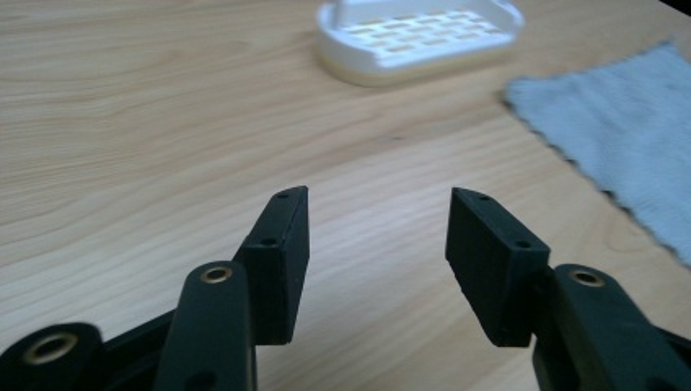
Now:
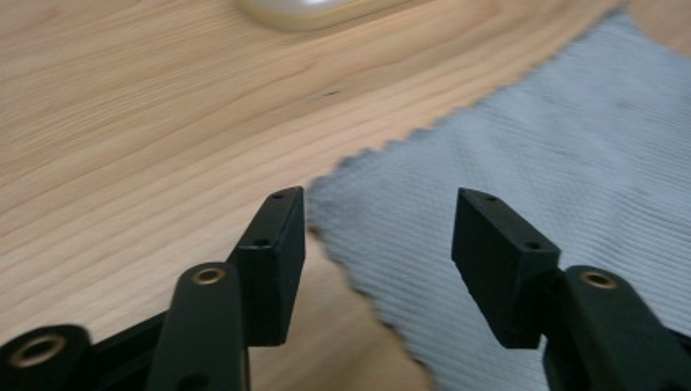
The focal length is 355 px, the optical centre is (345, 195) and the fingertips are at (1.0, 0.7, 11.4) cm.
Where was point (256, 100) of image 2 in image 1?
[337, 137]
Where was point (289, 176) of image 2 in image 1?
[362, 201]
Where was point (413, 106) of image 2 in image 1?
[460, 155]
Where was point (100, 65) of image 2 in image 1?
[213, 98]
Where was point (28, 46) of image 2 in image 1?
[159, 78]
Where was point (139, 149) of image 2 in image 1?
[245, 167]
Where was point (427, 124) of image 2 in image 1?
[472, 170]
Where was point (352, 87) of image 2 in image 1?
[413, 135]
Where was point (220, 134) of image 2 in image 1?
[309, 162]
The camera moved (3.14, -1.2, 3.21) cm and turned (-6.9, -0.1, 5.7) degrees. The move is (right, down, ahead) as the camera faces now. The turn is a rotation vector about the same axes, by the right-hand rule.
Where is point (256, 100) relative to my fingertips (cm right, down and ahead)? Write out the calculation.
In image 1: (337, 137)
Lens distortion: small
With the camera's turn undone = (337, 137) rotated by (6.9, 0.1, -5.7) degrees = (329, 93)
Shift in x = 329 - 256 = 73 px
Pixels from centre = 329 - 345 = -16 px
Depth = (focal length * move right - pixels from centre * move ahead) / shift = (355 * 3.14 - (-16) * 3.21) / 73 = (1114.7 - (-51.36)) / 73 = 1166.06 / 73 = 16.0 cm
Right of the camera = (x - centre x) * depth / focal length = (256 - 345) * 16.0 / 355 = -4.0 cm
Down from the camera = (y - centre y) * depth / focal length = (100 - 195) * 16.0 / 355 = -4.3 cm
From the fingertips = (right, down, depth) - fingertips = (-4.0, -4.3, 16.0) - (1.0, 0.7, 11.4) = (-5.0, -5.0, 4.6) cm
Between the fingers? no
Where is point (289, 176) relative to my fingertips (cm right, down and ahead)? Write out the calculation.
In image 1: (362, 201)
Lens distortion: small
With the camera's turn undone = (362, 201) rotated by (6.9, 0.1, -5.7) degrees = (361, 156)
Shift in x = 361 - 289 = 72 px
Pixels from centre = 361 - 345 = 16 px
Depth = (focal length * move right - pixels from centre * move ahead) / shift = (355 * 3.14 - 16 * 3.21) / 72 = (1114.7 - 51.36) / 72 = 1063.34 / 72 = 14.8 cm
Right of the camera = (x - centre x) * depth / focal length = (289 - 345) * 14.8 / 355 = -2.3 cm
Down from the camera = (y - centre y) * depth / focal length = (176 - 195) * 14.8 / 355 = -0.8 cm
From the fingertips = (right, down, depth) - fingertips = (-2.3, -0.8, 14.8) - (1.0, 0.7, 11.4) = (-3.3, -1.5, 3.4) cm
Between the fingers? no
